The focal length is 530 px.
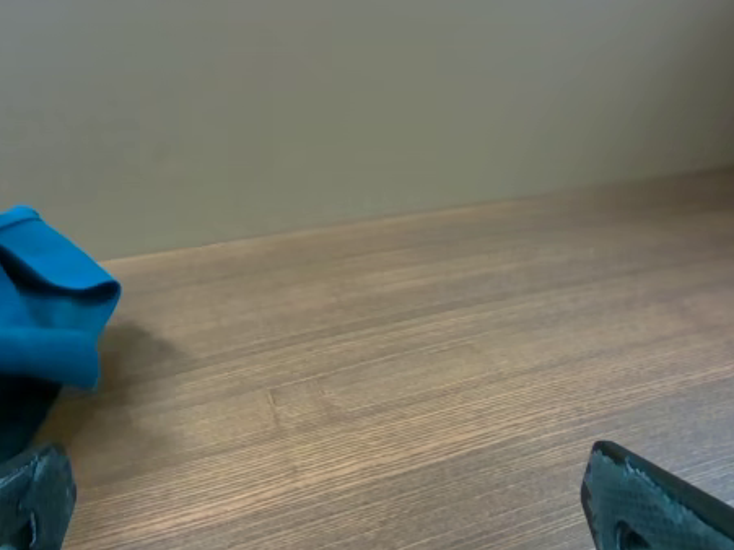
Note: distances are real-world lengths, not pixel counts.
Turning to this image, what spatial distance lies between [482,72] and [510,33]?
5.2 centimetres

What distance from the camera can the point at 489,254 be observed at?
1.913 feet

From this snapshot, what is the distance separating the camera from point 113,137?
0.52 meters

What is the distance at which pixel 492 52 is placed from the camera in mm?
627

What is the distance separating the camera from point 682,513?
0.236 ft

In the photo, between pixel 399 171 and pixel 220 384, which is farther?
pixel 399 171

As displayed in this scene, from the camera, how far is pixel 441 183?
26.91 inches

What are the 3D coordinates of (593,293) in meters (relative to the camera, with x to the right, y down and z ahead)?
(0.212, 0.018, 0.511)

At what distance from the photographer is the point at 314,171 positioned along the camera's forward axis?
61.2cm

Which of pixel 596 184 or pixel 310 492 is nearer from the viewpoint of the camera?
pixel 310 492

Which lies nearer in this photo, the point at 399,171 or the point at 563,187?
the point at 399,171

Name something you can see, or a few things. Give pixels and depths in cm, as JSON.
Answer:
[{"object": "plain beige wall", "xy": [332, 85], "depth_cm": 57.4}]

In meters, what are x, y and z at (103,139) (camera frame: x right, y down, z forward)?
(-0.264, -0.136, 0.512)

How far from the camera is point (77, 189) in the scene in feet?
1.72

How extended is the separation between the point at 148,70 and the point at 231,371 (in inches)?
12.24

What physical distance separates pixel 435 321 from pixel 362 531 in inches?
8.59

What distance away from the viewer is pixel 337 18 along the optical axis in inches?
21.47

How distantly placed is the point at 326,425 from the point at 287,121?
1.161 ft
